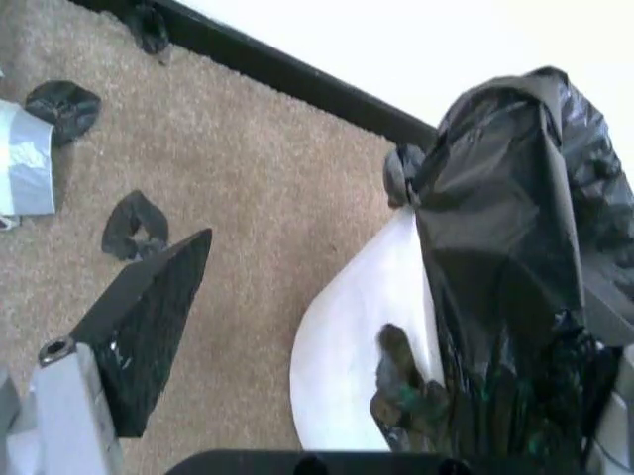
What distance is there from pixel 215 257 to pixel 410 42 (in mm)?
337

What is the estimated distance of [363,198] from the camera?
52.1 cm

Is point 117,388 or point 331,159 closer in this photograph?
point 117,388

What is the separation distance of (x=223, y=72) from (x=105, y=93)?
153 millimetres

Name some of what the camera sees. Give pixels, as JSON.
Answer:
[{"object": "bag", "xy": [515, 257]}, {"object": "bin", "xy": [367, 346]}]

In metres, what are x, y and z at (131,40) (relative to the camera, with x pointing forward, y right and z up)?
(0.413, -0.240, 0.196)

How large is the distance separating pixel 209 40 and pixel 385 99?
0.895 ft

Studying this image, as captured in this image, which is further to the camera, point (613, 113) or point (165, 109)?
point (613, 113)

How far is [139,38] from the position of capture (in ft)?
1.349

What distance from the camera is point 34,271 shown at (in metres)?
0.311

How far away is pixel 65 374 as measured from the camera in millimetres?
65

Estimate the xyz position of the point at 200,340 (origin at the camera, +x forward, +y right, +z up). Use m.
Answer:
(0.361, -0.130, -0.085)

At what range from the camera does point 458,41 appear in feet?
1.404

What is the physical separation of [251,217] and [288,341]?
0.133 m

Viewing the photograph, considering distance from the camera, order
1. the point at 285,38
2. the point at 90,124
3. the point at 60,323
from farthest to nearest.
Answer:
the point at 285,38
the point at 90,124
the point at 60,323

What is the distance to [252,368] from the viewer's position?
1.235ft

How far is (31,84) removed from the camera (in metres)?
0.350

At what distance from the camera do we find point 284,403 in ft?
1.258
